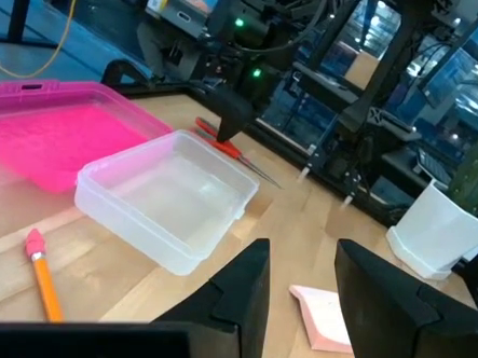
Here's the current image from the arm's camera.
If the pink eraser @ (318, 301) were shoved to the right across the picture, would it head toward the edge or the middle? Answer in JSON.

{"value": "the edge"}

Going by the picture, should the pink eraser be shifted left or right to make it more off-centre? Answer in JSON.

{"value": "right"}

